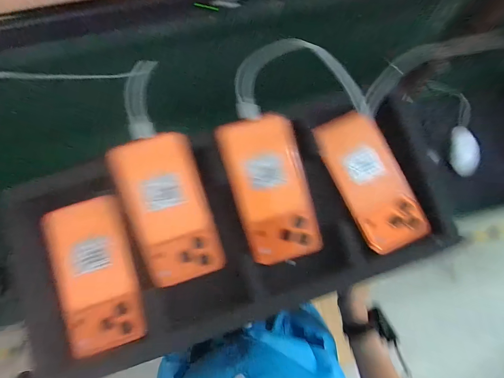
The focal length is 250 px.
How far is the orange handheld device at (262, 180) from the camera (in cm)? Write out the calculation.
Edge pixels: (250, 120), (290, 259)
Physical size ≈ 16.7 cm
Size in the image = √((290 - 250)² + (259 - 120)²) = 145 px
Depth = focal length × physical size / size in the image = 250 × 16.7 / 145 = 28.8 cm
